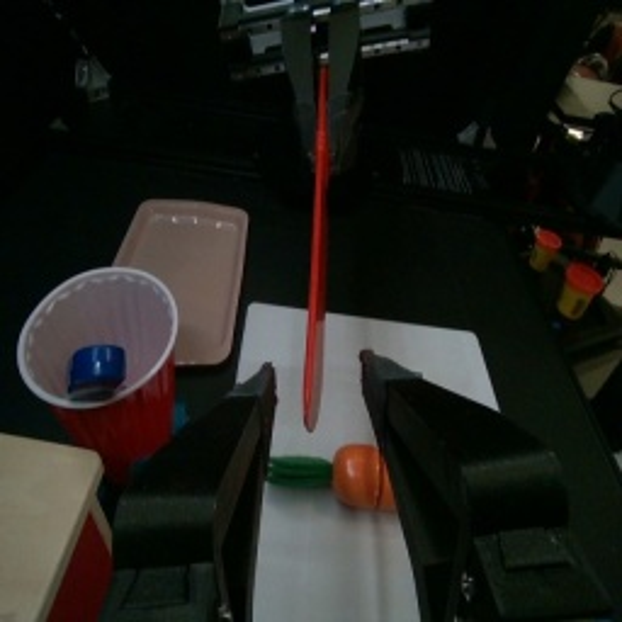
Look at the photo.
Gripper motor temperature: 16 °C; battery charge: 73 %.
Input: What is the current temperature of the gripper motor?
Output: The gripper motor temperature is 16 °C.
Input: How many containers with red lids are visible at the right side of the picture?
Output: Two containers.
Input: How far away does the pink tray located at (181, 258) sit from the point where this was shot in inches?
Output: 20.9 inches.
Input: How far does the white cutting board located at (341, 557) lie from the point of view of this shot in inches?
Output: 12.5 inches.
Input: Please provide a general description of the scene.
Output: Dark gripper fingers extend over a black surface holding a white board with a toy carrot, a pink tray, and a red cup with a blue-topped object inside. Another gripper at the top holds a long, thin red object pointing down toward the board. Small containers with red lids stand at the right, and a pale, wooden-looking object is at the lower left.
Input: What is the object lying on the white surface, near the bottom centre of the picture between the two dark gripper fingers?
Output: A toy carrot.
